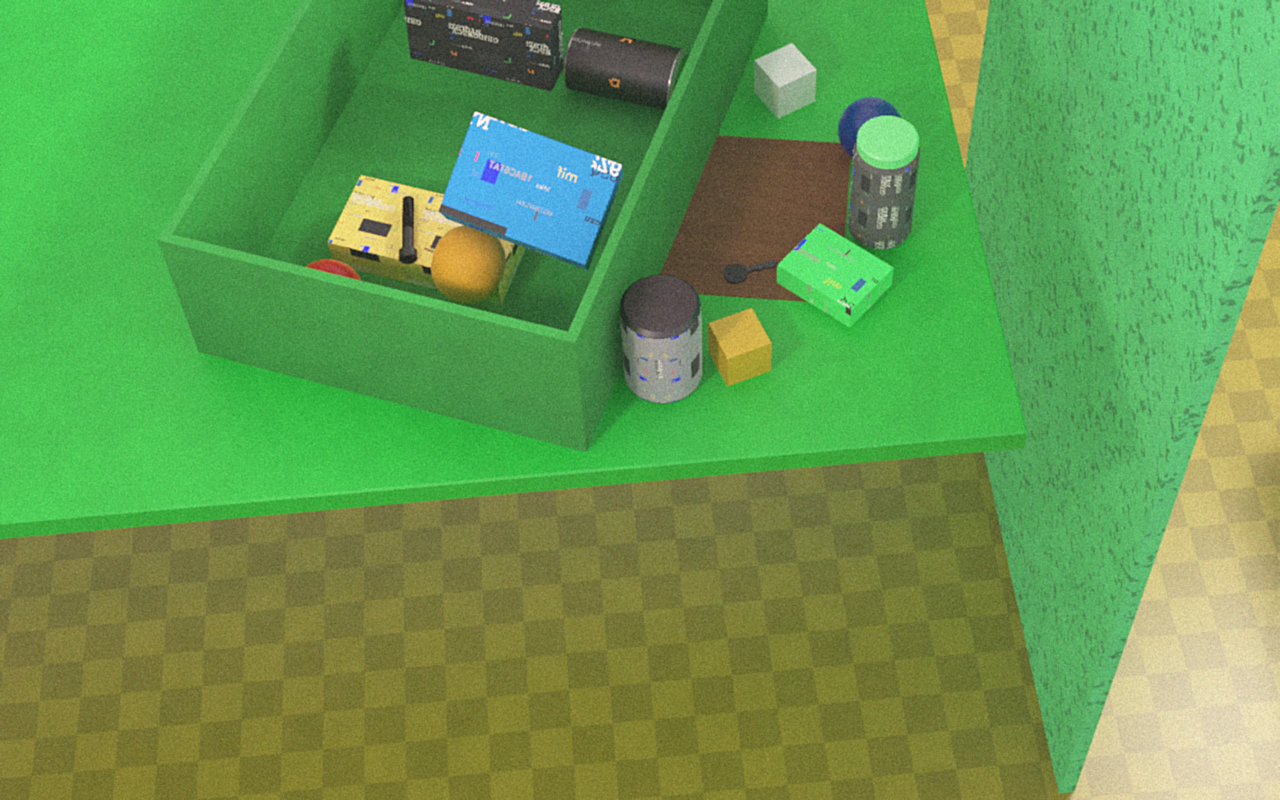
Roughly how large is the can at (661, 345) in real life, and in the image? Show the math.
True span ≈ 12.4 cm
Edges: (659, 274), (663, 402)
Apparent span = √((663 - 659)² + (402 - 274)²) = 128 px
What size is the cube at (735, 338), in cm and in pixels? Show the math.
True span ≈ 6.1 cm
Edges: (728, 316), (750, 377)
Apparent span = √((750 - 728)² + (377 - 316)²) = 65 px
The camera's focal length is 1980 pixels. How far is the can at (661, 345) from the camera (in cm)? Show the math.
Depth = focal length · true span / apparent span = 1980 · 12.4 / 128 = 191.8 cm
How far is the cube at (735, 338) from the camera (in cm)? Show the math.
Depth = focal length · true span / apparent span = 1980 · 6.1 / 65 = 185.8 cm
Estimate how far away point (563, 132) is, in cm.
206.7
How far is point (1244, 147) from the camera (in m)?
1.584
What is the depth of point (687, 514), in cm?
275.8
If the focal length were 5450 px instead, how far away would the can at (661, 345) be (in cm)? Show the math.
Depth = focal length · true span / apparent span = 5450 · 12.4 / 128 = 528.0 cm
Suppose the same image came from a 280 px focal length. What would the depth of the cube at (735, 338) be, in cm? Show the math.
Depth = focal length · true span / apparent span = 280 · 6.1 / 65 = 26.3 cm
